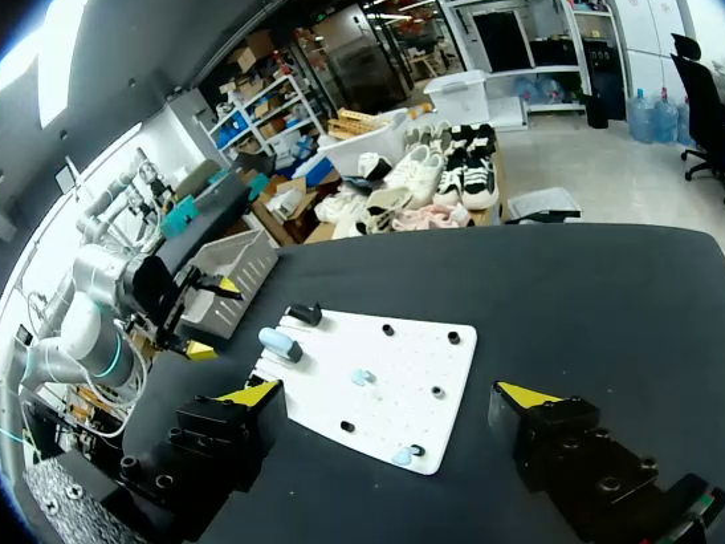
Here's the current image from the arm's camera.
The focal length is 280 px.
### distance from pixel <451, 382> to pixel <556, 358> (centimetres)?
Somewhere around 10.8 centimetres.

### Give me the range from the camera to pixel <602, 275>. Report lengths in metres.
The depth is 0.235 metres.

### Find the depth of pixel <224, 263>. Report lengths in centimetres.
Roughly 75.5 centimetres from the viewpoint.

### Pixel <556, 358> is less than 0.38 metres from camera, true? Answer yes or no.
yes

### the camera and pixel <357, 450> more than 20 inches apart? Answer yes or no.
no

